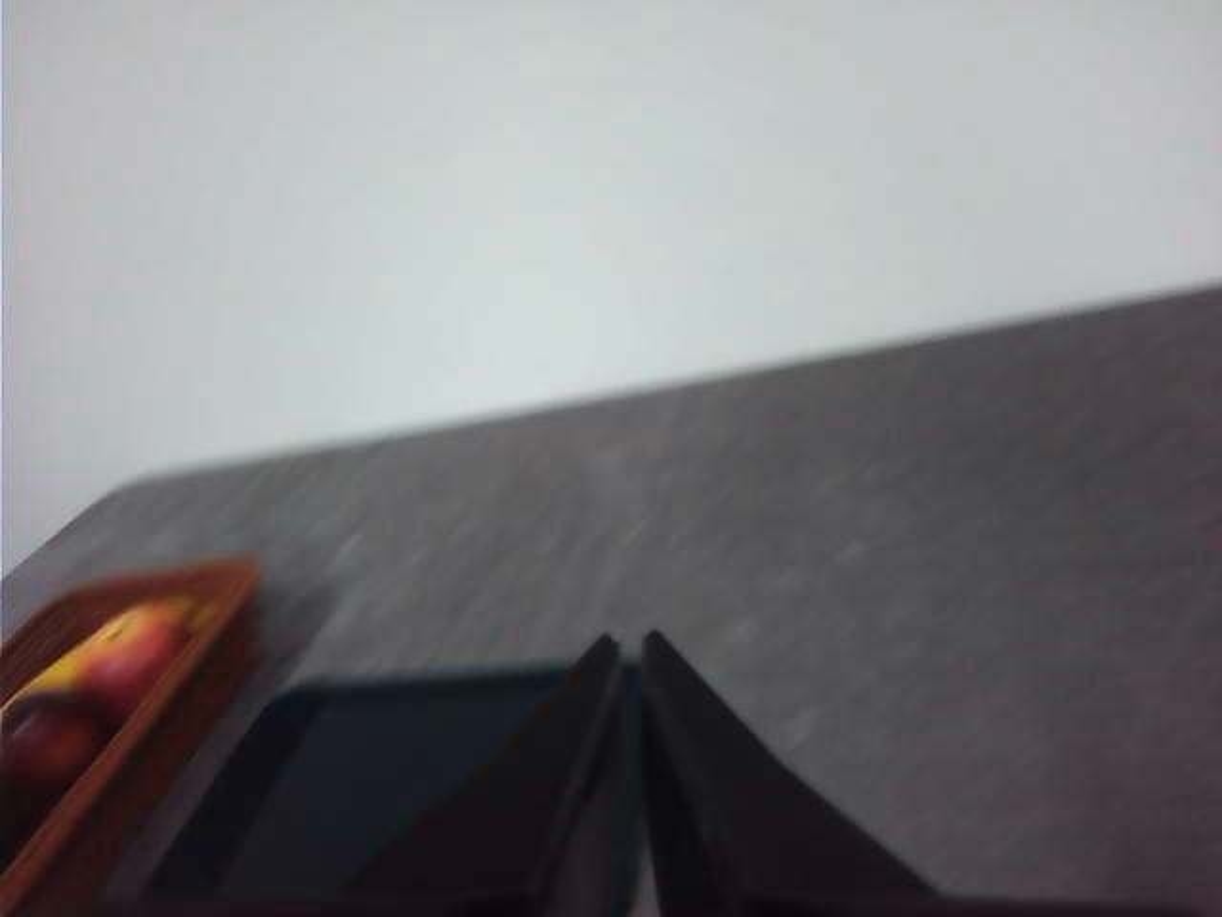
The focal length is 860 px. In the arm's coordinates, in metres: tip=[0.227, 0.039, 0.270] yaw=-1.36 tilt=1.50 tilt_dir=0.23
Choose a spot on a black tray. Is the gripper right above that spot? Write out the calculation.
Black tray: pixel (365, 782)
Going straight down, the gripper lands: below the picture
Offset right in the picture: about -0.227 m
Offset up in the picture: about 0.252 m
Picture right, in the arm's axes = (cos(yaw), sin(yaw)) = (cos(-1.36), sin(-1.36)) = (0.209, -0.978)
Picture up, in the arm's axes = (-sin(yaw), cos(yaw)) = (0.978, 0.209)
Move = offset right * picture right + offset up * picture up = -0.227 * (0.209, -0.978) + 0.252 * (0.978, 0.209) = (0.199, 0.275) m
Target = tip + move = (0.227, 0.039) + (0.199, 0.275) = (0.426, 0.314) m
Distance to move = sqrt(0.199^2 + 0.275^2) = 0.339 m
Lined up (within 0.02 m)? 0.339 >= 0.02, so no
